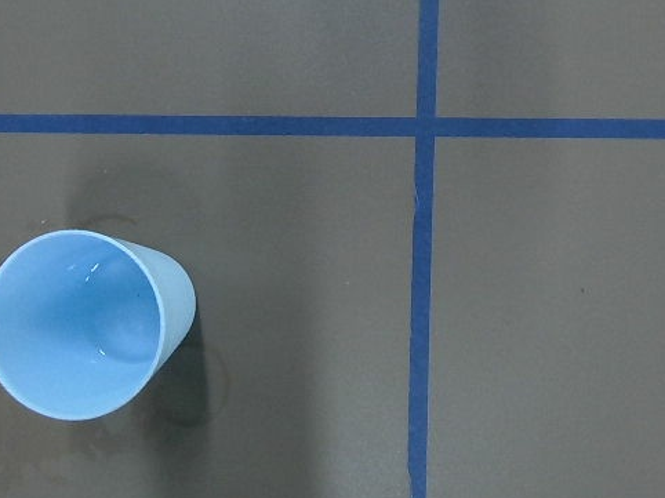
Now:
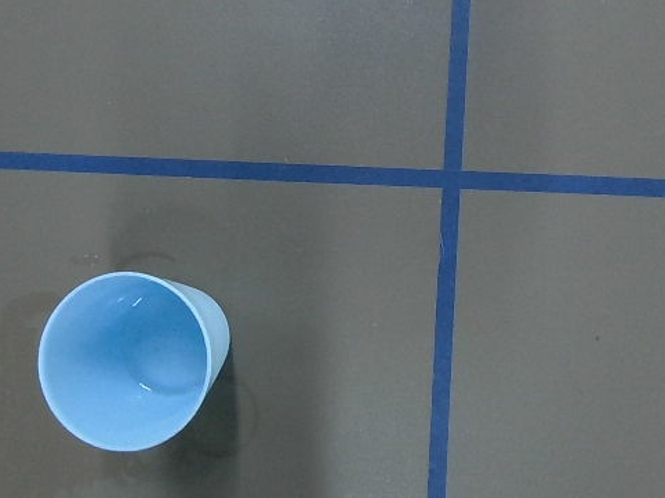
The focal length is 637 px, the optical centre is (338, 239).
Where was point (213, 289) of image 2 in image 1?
[176, 251]
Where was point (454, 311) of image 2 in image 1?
[431, 266]
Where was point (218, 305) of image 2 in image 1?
[182, 268]
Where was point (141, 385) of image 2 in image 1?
[98, 352]
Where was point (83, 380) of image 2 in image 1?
[35, 347]
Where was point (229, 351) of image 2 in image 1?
[196, 315]
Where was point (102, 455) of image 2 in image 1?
[68, 428]
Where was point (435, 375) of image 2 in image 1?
[412, 335]
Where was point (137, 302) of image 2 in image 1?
[95, 267]
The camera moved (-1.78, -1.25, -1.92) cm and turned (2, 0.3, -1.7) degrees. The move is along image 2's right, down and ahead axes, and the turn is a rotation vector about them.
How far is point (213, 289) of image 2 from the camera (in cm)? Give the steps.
Same point in image 1: (176, 251)
Lens distortion: small
With the camera's turn undone = (176, 251) rotated by (-2, -0.3, 1.7) degrees = (172, 268)
Parallax in x = 172 - 213 = -41 px
Pixels from centre = 172 - 338 = -166 px
Depth = (focal length * move right - pixels from centre * move ahead) / parallax = (637 * (-1.78) - (-166) * (-1.92)) / (-41) = (-1133.86 - 318.72) / (-41) = -1452.58 / (-41) = 35.4 cm
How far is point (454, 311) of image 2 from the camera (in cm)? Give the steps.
Same point in image 1: (431, 266)
Lens distortion: small
With the camera's turn undone = (431, 266) rotated by (-2, -0.3, 1.7) degrees = (427, 291)
Parallax in x = 427 - 454 = -27 px
Pixels from centre = 427 - 338 = 89 px
Depth = (focal length * move right - pixels from centre * move ahead) / parallax = (637 * (-1.78) - 89 * (-1.92)) / (-27) = (-1133.86 - (-170.88)) / (-27) = -962.98 / (-27) = 35.7 cm
